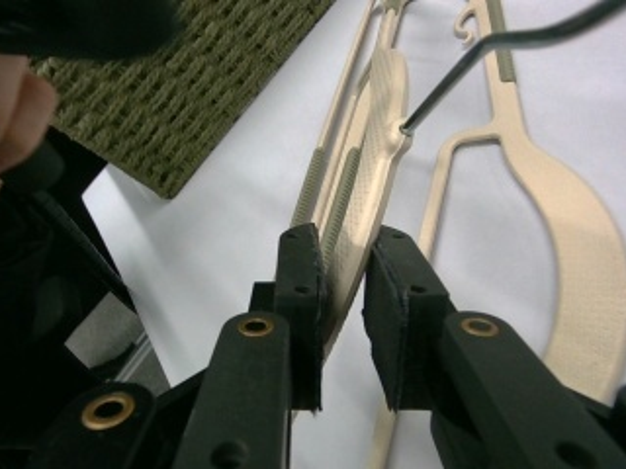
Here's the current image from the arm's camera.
Depth of the metal hook at (447, 85) from the viewer? Answer: Its depth is about 204 mm.
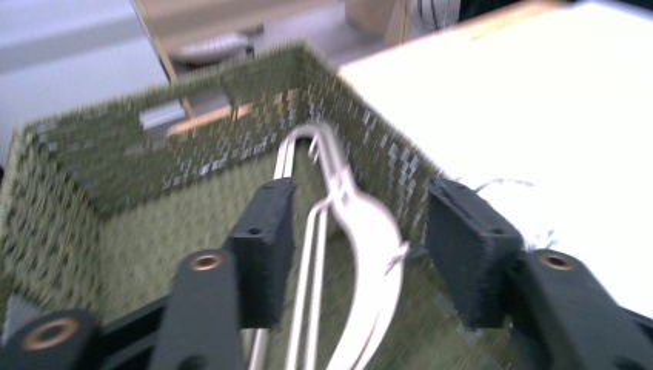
Depth of the point at (441, 299) from the viewer? Answer: Its depth is about 266 mm.
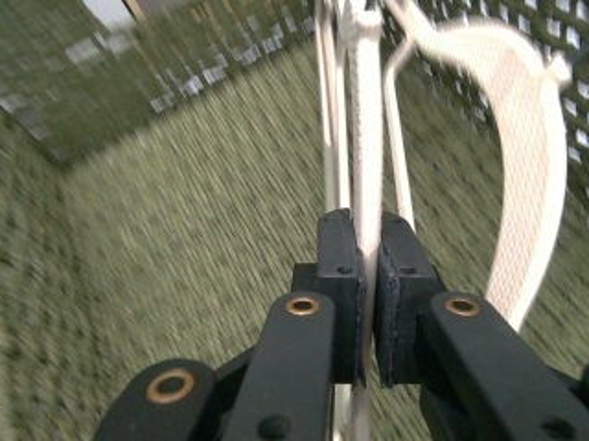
Depth of the cream bar at (367, 138) from the viewer? Answer: Its depth is about 89 mm.
